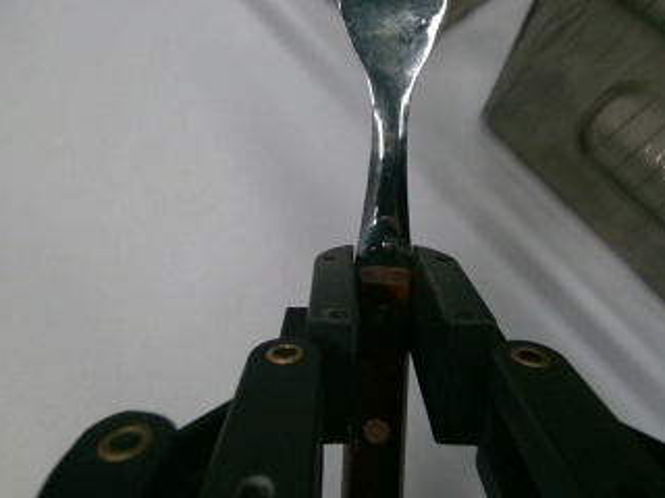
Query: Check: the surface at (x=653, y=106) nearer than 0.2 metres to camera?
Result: Yes
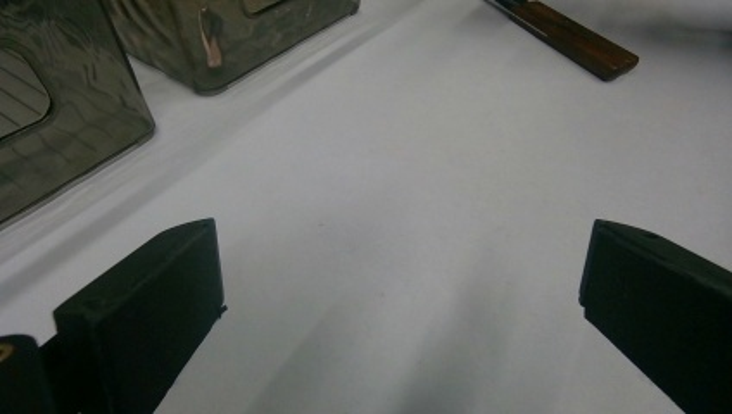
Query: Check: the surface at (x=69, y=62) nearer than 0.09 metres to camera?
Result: No
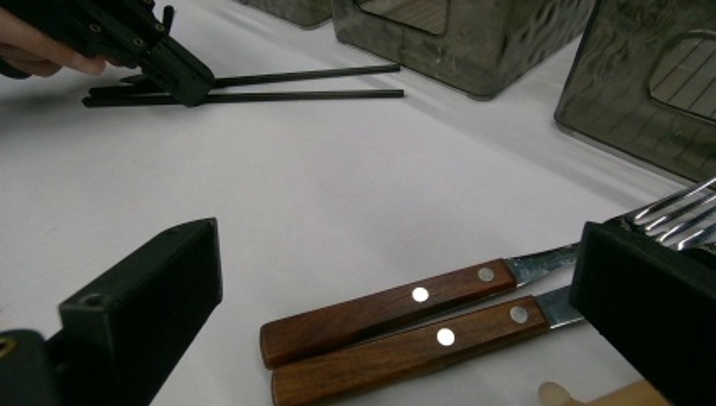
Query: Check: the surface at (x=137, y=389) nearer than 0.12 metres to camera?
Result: Yes
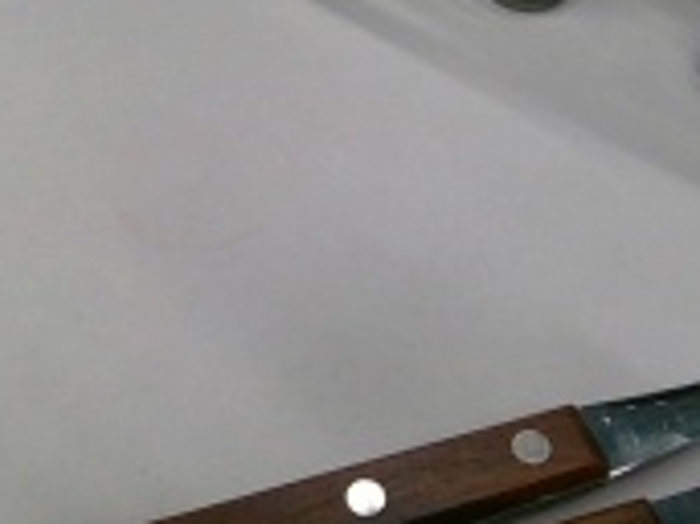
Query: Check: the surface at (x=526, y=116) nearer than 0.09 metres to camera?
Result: No
